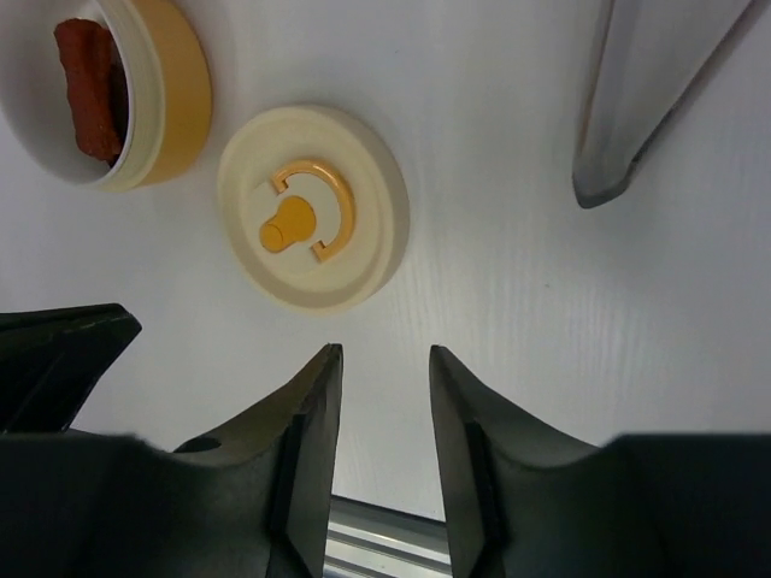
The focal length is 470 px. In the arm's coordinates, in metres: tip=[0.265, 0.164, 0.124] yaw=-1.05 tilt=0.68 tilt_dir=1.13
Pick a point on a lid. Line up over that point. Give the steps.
Lid: at (315, 204)
Going straight down, the gripper lands at: (476, 268)
Gap right in the image ≈ -0.085 m
Gap up in the image ≈ 0.031 m
Image right, in the arm's axes = (cos(yaw), sin(yaw)) = (cos(-1.05), sin(-1.05)) = (0.498, -0.867)
Image up, in the arm's axes = (-sin(yaw), cos(yaw)) = (0.867, 0.498)
Move = gap right × image right + gap up × image up = -0.085 × (0.498, -0.867) + 0.031 × (0.867, 0.498) = (-0.015, 0.089) m
Goal = tip + move = (0.265, 0.164) + (-0.015, 0.089) = (0.250, 0.253) m
Length of the move = √((-0.015)² + 0.089²) = 0.090 m
Lined up already (within 0.02 m)? 0.090 ≥ 0.02, so no
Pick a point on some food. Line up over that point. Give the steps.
Food: at (84, 42)
Going straight down, the gripper lands at: (476, 268)
Gap right in the image ≈ -0.204 m
Gap up in the image ≈ 0.115 m
Image right, in the arm's axes = (cos(yaw), sin(yaw)) = (cos(-1.05), sin(-1.05)) = (0.498, -0.867)
Image up, in the arm's axes = (-sin(yaw), cos(yaw)) = (0.867, 0.498)
Move = gap right × image right + gap up × image up = -0.204 × (0.498, -0.867) + 0.115 × (0.867, 0.498) = (-0.002, 0.234) m
Goal = tip + move = (0.265, 0.164) + (-0.002, 0.234) = (0.263, 0.398) m
Length of the move = √((-0.002)² + 0.234²) = 0.234 m
Lined up already (within 0.02 m)? 0.234 ≥ 0.02, so no
